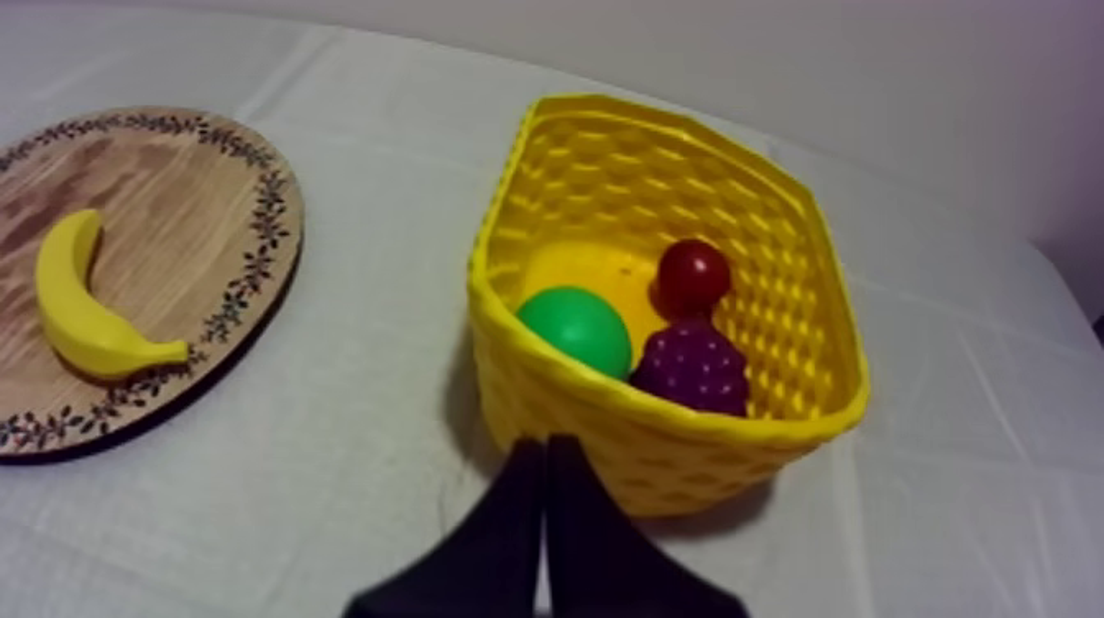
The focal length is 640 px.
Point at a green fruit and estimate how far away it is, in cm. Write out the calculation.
Location: (575, 329)
Edge pixels: (533, 295), (632, 355)
Span in the image = √((632 − 533)² + (355 − 295)²) = 116 px
Physical span ≈ 5.3 cm
Distance from the camera = focal length × physical span / span in the image = 640 × 5.3 / 116 = 29.2 cm
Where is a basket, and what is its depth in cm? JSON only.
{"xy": [657, 446], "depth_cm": 23.0}
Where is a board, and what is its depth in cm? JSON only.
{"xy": [181, 198], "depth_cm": 35.4}
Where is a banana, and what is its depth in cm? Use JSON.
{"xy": [84, 304], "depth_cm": 24.4}
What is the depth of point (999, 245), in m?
0.631
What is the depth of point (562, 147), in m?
0.364
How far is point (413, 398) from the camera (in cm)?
30.7
